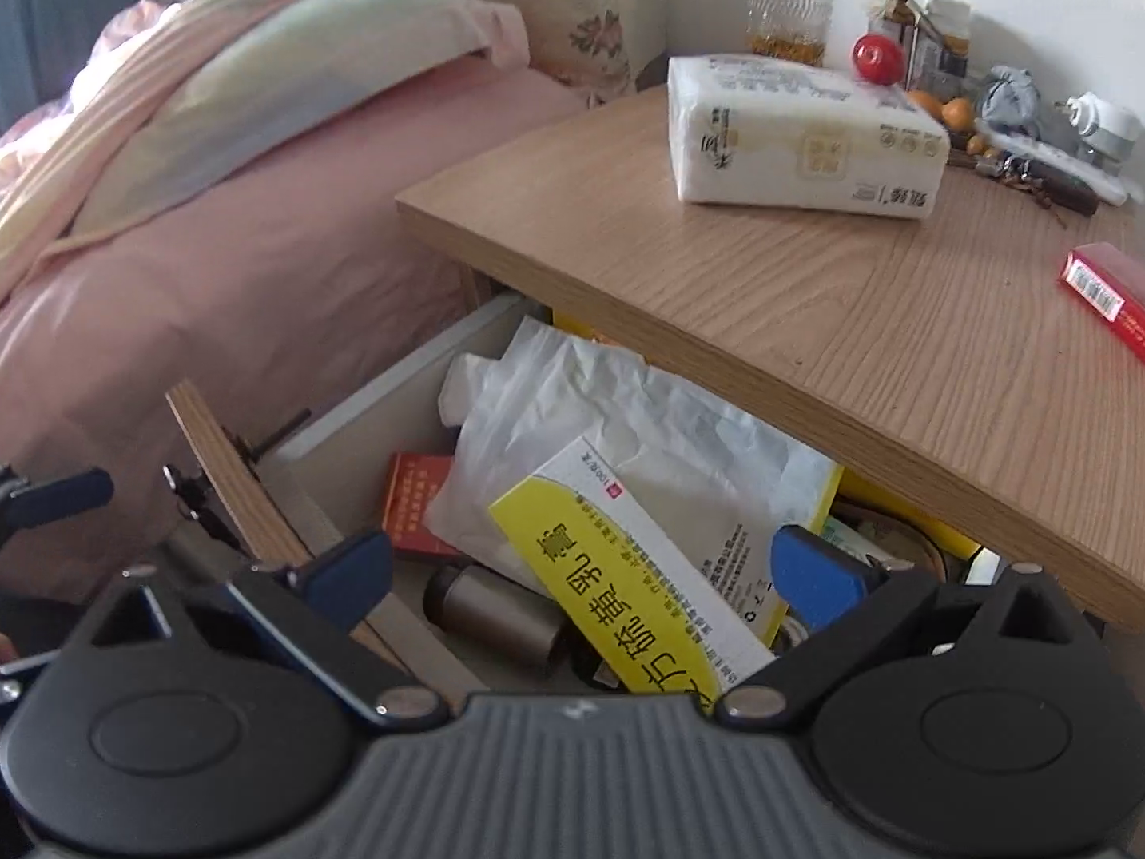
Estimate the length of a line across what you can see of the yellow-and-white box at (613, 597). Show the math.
Real size ≈ 5.1 cm
Edge pixels: (579, 628), (675, 544)
Size in pixels = √((675 - 579)² + (628 - 544)²) = 128 px
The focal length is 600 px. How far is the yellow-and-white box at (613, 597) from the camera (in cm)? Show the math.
Depth = focal length × real size / size in pixels = 600 × 5.1 / 128 = 23.9 cm
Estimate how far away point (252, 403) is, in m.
0.398
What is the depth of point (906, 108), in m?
0.240
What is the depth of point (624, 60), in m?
0.568
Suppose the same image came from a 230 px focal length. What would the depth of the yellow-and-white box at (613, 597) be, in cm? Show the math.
Depth = focal length × real size / size in pixels = 230 × 5.1 / 128 = 9.2 cm
